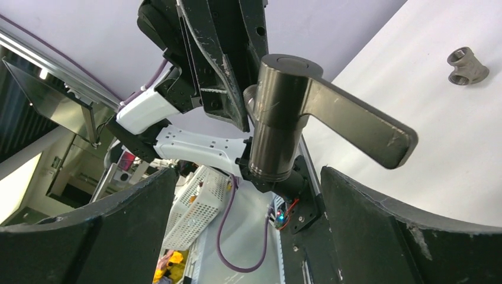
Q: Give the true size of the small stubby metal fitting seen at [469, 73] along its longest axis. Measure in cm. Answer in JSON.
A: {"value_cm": 5.0}
